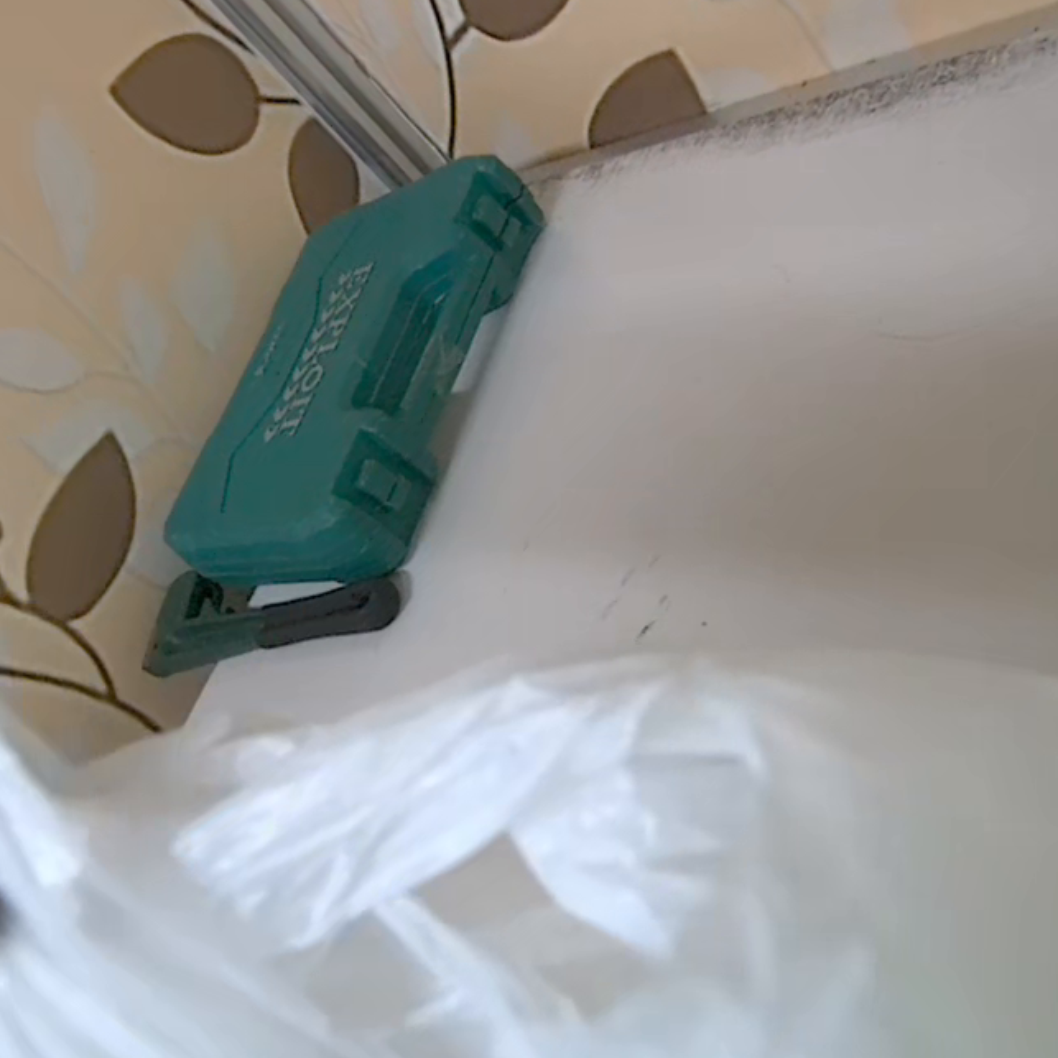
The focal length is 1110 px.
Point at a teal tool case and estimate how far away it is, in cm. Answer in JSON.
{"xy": [310, 487], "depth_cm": 57.0}
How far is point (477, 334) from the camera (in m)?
0.627
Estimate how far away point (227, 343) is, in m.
0.737
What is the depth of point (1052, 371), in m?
0.364
